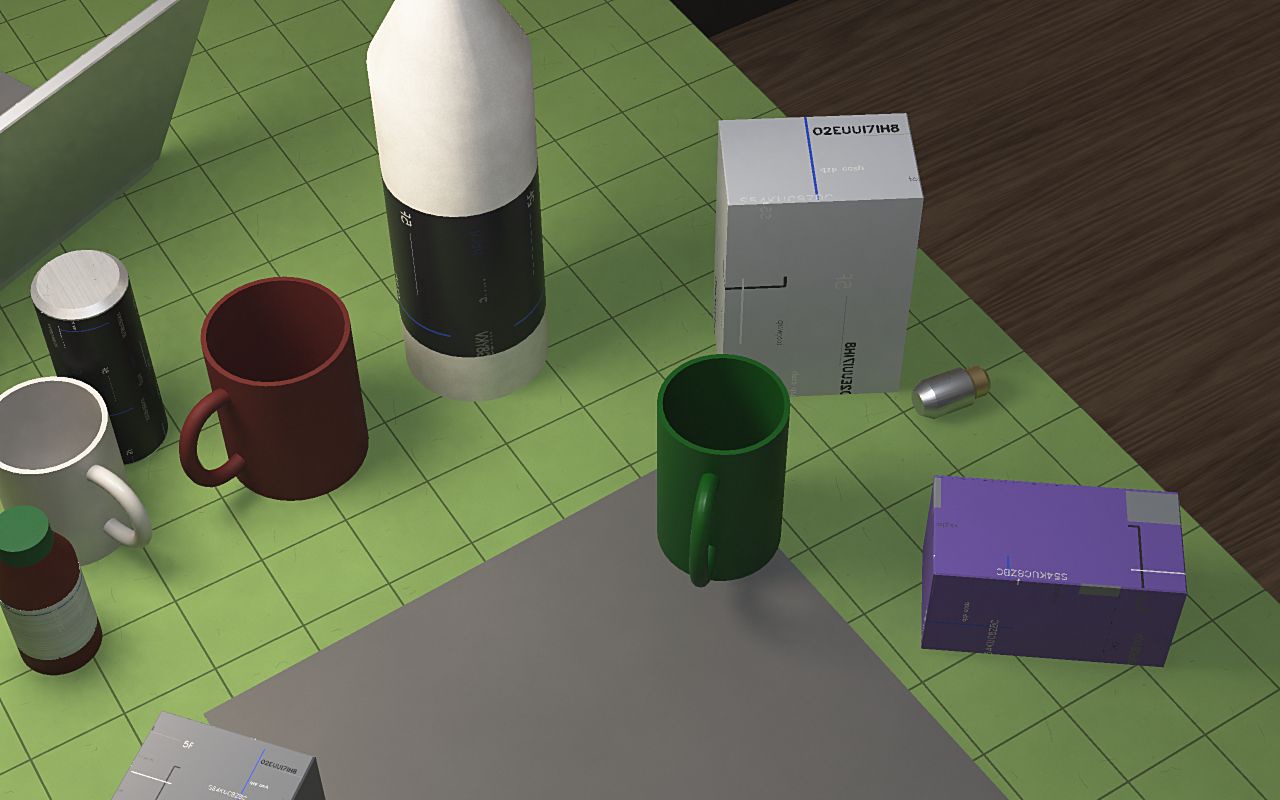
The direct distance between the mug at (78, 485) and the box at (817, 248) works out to 42.6 cm.
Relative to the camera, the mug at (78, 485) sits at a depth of 115.7 cm.
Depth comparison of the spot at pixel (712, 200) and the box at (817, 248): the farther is the spot at pixel (712, 200).
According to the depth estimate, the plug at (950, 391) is 125.6 cm from the camera.
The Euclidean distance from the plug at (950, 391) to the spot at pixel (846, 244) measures 12.7 cm.
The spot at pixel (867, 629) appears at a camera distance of 117.2 cm.
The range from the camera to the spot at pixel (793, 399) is 128.2 cm.
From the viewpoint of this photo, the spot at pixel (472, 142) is 112.6 cm away.
